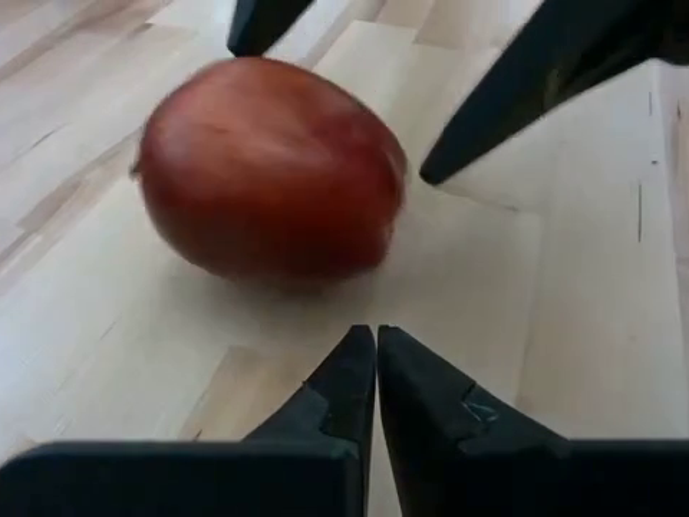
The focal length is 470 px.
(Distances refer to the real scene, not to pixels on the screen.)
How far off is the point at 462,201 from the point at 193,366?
0.120 metres

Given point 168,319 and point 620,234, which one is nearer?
point 168,319

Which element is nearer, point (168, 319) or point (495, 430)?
point (495, 430)

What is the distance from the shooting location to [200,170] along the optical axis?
11.5 centimetres

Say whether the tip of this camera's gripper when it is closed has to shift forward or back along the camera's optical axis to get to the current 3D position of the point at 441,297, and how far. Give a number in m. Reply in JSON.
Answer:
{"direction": "forward", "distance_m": 0.050}

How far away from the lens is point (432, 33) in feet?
0.943

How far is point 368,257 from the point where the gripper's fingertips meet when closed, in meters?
0.029

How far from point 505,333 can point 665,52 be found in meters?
0.090

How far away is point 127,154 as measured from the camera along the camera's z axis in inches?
8.40

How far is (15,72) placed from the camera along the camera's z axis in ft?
0.868

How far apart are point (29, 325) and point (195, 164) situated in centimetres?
9.2

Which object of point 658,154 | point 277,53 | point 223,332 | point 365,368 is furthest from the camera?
point 277,53

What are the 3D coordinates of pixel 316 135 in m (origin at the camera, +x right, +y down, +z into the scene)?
(-0.007, -0.031, 0.118)

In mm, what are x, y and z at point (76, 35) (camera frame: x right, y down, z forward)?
(-173, -144, 294)

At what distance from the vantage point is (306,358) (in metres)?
0.146

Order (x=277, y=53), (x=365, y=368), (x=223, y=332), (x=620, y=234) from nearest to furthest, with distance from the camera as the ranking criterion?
(x=365, y=368) → (x=223, y=332) → (x=620, y=234) → (x=277, y=53)

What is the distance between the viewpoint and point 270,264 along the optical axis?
0.408 feet

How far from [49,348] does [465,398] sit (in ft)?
0.455

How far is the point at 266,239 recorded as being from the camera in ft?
0.390

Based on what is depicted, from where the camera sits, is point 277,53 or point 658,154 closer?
point 658,154

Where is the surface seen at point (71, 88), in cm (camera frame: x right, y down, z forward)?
(-15.1, -9.4, 25.2)

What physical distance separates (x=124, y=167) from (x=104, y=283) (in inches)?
2.64

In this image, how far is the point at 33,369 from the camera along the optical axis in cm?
14.3

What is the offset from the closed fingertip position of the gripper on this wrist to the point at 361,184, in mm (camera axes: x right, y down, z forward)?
(-3, -39, 10)

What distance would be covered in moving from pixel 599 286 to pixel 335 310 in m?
0.092

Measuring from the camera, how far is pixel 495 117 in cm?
11.1

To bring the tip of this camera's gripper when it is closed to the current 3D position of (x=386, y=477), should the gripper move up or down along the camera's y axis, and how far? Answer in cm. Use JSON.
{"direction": "down", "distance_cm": 3.8}
